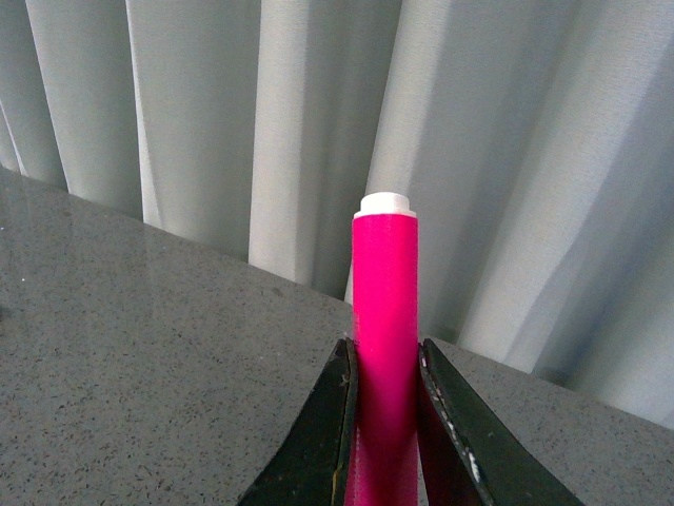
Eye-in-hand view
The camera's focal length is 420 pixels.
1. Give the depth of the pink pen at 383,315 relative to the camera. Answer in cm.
About 9cm
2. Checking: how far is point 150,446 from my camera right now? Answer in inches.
About 11in
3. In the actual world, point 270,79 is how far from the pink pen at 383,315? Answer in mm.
About 330mm
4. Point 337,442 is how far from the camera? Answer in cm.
About 7cm
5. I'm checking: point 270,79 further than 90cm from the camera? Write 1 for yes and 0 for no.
0
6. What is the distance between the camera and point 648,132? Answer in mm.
About 278mm
